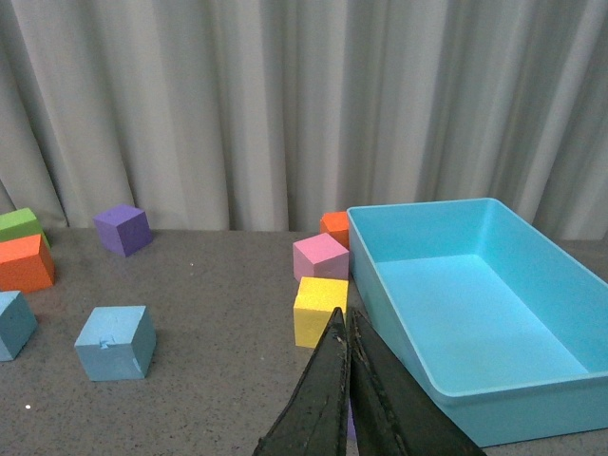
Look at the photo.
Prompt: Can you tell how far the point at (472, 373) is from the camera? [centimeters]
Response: 42.1 cm.

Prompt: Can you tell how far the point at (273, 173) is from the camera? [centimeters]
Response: 65.4 cm.

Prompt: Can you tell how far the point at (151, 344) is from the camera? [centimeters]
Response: 44.4 cm.

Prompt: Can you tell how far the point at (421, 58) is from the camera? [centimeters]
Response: 56.0 cm.

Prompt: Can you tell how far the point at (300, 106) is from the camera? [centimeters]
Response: 64.0 cm.

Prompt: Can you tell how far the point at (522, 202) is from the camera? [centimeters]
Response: 68.4 cm.

